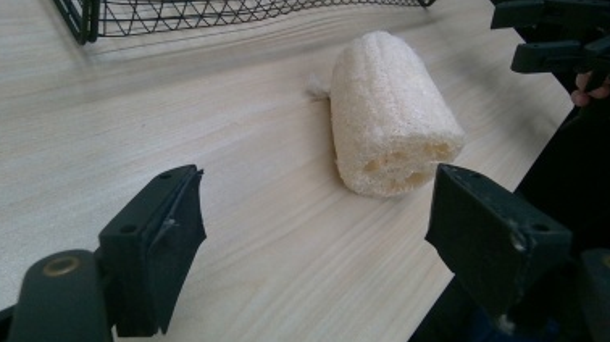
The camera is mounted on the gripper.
Of the two upright gridlines in a rule-of-thirds overlay, which one, left or right, is closer to the basket at pixel column 115, row 4?
Left
To centre the pale loofah sponge by trimming the frame, which side should I trim, right or left?
Left
